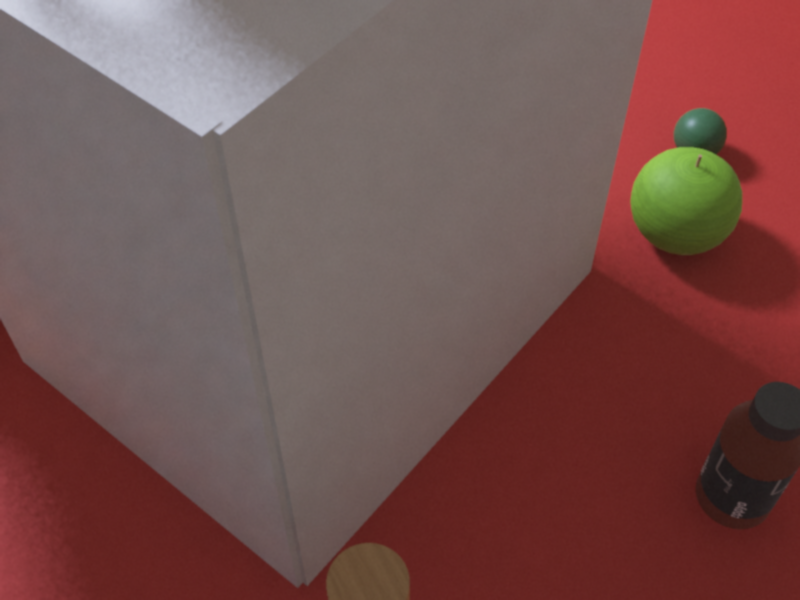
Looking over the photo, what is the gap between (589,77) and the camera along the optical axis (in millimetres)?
555

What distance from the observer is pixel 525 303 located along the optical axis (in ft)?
2.21

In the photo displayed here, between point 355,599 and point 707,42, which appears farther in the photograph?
point 707,42

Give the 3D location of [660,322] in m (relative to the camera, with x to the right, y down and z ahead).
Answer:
(0.180, 0.016, 0.733)

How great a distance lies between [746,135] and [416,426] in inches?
15.64

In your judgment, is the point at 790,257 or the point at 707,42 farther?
the point at 707,42

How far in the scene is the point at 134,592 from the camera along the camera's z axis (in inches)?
24.36

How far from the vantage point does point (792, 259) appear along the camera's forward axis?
2.513 feet

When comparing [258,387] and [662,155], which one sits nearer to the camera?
[258,387]

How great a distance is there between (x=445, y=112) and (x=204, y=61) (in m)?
0.13

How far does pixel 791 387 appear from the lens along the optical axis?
576 millimetres

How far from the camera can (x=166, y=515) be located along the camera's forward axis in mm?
648

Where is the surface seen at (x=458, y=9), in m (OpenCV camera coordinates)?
(0.022, -0.111, 0.406)

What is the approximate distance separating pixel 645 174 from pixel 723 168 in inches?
2.06

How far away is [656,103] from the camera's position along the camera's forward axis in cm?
86.3

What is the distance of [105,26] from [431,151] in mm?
149

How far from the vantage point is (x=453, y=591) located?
0.62 meters
